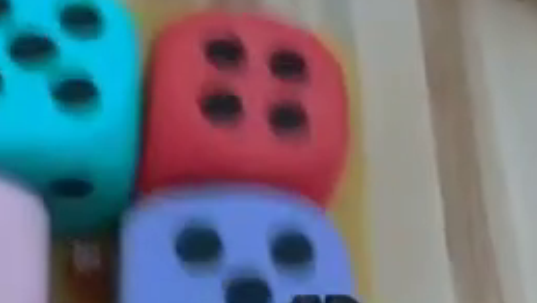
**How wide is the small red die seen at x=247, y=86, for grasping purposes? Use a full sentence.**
Measured across, the small red die seen at x=247, y=86 comes to 7.7 centimetres.

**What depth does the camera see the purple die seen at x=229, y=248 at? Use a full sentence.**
Along the camera's viewing axis, the purple die seen at x=229, y=248 is 22.6 centimetres out.

